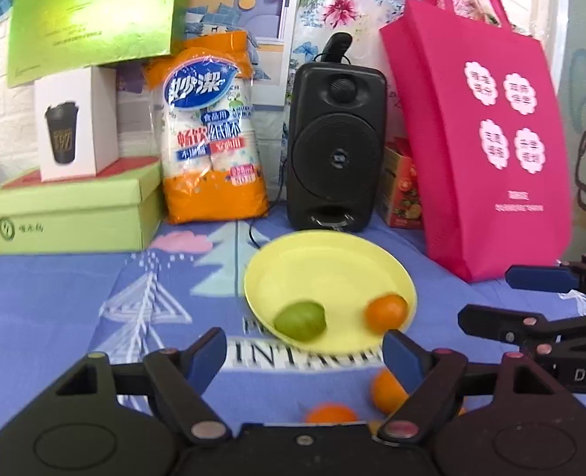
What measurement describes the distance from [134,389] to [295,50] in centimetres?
53.4

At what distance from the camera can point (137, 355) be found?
27.1 centimetres

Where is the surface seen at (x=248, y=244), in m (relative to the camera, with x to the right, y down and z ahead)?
(-0.061, 0.009, 0.452)

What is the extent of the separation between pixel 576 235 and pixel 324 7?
1.010 metres

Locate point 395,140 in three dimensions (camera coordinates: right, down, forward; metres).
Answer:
(0.166, -0.161, 0.502)

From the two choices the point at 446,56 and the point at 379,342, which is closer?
the point at 379,342

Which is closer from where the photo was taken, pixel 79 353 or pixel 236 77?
pixel 79 353

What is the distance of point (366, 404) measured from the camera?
254 mm

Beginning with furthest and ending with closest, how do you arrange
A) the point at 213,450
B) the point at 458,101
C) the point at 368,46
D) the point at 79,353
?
1. the point at 368,46
2. the point at 458,101
3. the point at 79,353
4. the point at 213,450

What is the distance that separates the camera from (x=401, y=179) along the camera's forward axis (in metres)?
0.481

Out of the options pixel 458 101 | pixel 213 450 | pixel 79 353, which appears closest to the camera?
pixel 213 450

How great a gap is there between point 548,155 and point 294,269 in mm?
485

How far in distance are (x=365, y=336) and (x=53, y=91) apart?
51.4 centimetres

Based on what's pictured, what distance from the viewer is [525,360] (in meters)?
0.074

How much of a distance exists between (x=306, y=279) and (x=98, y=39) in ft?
1.437

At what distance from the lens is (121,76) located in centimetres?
44.7

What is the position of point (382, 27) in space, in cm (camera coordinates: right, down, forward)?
(15.5, -37.6, 47.9)

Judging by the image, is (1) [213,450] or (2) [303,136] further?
(2) [303,136]

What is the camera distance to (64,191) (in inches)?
14.03

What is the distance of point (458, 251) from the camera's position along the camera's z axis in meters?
0.401

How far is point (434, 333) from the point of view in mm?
329

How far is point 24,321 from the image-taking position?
27.6 cm
